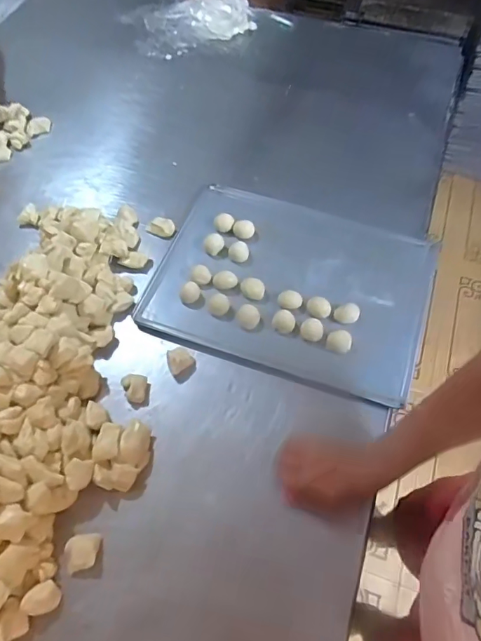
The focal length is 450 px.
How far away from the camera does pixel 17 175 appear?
944mm

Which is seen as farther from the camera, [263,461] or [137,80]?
[137,80]

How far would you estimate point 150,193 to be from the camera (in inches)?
37.15

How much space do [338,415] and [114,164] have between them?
692mm

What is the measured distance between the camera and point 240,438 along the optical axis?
2.270 ft

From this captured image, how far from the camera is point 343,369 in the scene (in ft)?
2.311

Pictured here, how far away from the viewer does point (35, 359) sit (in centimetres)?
64.0

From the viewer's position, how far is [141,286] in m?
0.804

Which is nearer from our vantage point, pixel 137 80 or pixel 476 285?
pixel 137 80

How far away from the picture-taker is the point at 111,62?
1161mm

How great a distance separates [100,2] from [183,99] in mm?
403

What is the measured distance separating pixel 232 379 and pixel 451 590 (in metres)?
0.387

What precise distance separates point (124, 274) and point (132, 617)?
51.8 cm

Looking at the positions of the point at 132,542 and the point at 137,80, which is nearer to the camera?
the point at 132,542

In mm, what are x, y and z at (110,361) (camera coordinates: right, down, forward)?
(-212, 67, 732)

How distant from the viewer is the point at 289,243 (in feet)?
2.677

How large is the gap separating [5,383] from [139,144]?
642mm

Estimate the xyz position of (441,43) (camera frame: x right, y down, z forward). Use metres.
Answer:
(0.858, -1.181, 1.919)

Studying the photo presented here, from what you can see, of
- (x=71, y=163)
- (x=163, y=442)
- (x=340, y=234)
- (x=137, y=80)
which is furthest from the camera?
(x=137, y=80)

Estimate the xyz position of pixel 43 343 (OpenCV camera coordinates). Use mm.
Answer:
(-282, 33, 642)

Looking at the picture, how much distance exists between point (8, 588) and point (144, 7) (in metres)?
1.399

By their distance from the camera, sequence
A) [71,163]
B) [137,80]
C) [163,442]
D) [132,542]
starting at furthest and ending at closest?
1. [137,80]
2. [71,163]
3. [163,442]
4. [132,542]

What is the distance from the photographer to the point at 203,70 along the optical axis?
3.760ft
